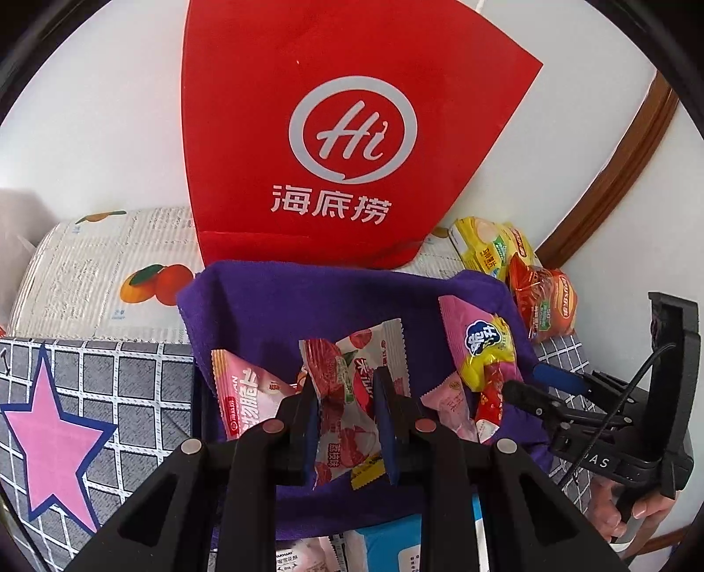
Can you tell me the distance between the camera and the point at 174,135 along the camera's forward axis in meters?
0.202

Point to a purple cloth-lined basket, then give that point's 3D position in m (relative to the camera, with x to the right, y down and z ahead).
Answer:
(273, 303), at (-0.063, -0.002, 0.225)

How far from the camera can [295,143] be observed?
150 mm

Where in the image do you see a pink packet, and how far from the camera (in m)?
(247,396), 0.142 m

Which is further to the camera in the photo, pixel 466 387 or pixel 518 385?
pixel 466 387

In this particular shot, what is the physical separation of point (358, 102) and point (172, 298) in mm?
223

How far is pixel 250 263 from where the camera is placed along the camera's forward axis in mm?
215

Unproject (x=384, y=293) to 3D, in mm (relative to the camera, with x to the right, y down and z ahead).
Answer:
(35, -11, 256)

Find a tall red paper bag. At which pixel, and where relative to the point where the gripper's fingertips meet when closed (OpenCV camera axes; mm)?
(352, 145), offset (4, -141, 26)

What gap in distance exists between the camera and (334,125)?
14.2 centimetres

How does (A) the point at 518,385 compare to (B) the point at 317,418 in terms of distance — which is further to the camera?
(A) the point at 518,385

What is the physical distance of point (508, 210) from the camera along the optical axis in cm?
41.1

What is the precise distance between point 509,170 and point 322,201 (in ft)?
1.085

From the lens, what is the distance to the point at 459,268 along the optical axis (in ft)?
1.178

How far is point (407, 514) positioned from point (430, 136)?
0.260m

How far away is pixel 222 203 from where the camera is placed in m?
0.183

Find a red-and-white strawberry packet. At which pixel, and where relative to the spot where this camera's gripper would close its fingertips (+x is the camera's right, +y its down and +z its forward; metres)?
[347,409], offset (0.000, 0.011, -0.017)

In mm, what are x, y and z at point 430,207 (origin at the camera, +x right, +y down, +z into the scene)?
(73, -87, 219)

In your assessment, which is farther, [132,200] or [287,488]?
[132,200]

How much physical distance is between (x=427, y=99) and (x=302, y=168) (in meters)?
0.098

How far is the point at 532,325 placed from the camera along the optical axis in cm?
28.6
